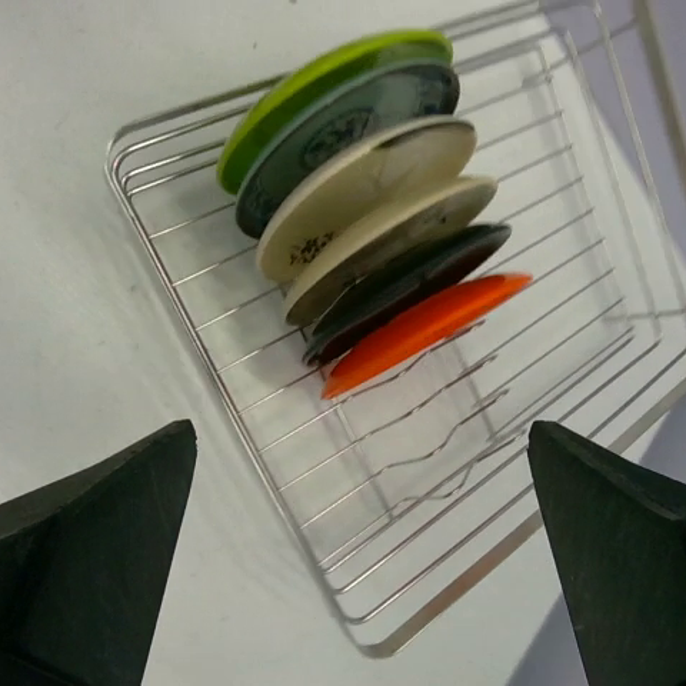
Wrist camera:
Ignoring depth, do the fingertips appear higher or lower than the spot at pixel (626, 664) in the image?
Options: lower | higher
higher
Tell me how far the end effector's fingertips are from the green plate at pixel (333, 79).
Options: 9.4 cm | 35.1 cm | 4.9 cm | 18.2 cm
18.2 cm
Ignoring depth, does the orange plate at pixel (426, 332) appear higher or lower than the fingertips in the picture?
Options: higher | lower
higher
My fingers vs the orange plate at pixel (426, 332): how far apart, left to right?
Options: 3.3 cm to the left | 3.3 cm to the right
3.3 cm to the right
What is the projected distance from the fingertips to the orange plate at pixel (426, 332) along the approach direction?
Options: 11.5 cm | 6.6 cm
11.5 cm
